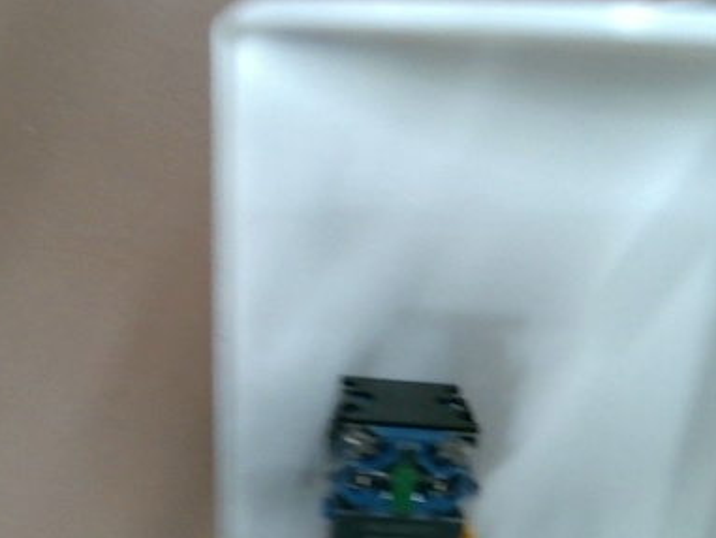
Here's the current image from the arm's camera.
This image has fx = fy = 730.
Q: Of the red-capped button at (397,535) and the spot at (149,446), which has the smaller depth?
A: the red-capped button at (397,535)
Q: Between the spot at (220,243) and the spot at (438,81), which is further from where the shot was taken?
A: the spot at (220,243)
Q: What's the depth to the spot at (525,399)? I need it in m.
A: 0.199 metres
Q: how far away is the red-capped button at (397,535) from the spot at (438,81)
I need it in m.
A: 0.106 metres
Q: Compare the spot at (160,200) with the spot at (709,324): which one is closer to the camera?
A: the spot at (709,324)
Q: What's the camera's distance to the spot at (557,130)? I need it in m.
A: 0.177 metres
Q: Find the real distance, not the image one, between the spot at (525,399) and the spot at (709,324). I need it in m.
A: 0.054 metres
